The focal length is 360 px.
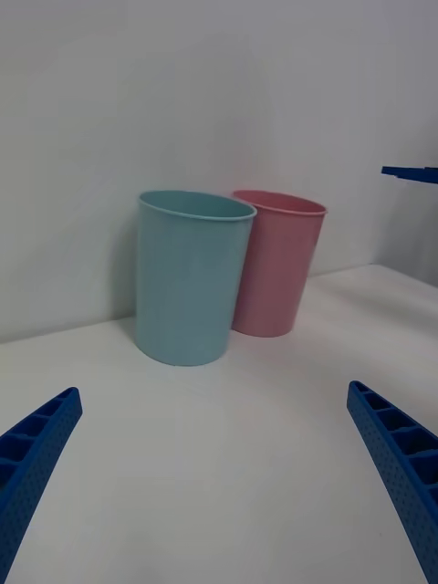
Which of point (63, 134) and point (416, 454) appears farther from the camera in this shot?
point (63, 134)

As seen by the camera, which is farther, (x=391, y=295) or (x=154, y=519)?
(x=391, y=295)

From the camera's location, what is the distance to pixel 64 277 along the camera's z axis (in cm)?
52.8

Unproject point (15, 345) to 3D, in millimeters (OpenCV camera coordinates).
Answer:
(-284, 72, 499)

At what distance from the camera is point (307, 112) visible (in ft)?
2.24

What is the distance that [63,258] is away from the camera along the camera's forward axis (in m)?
0.52

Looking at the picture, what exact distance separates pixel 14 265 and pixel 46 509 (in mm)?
315

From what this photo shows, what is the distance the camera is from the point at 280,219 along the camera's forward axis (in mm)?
522

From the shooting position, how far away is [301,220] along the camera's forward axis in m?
0.52

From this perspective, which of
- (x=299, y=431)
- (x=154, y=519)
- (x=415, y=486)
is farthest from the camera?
(x=299, y=431)

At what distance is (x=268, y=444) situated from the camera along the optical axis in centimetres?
38.8

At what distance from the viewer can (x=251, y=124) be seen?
61.7 centimetres

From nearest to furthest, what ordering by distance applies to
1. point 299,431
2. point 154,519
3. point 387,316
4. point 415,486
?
1. point 415,486
2. point 154,519
3. point 299,431
4. point 387,316

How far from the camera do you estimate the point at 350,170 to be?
81.9 cm

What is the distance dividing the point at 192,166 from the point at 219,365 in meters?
0.32

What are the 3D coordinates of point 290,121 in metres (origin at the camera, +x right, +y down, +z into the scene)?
(0.136, -0.322, 0.667)

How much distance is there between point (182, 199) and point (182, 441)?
1.153ft

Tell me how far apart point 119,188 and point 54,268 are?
150mm

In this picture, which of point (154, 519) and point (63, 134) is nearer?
point (154, 519)

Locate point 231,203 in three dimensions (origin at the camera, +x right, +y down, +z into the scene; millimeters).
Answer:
(21, -137, 542)

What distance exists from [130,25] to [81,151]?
0.558ft

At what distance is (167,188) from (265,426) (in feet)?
1.25

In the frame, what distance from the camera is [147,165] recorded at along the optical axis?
0.54 metres
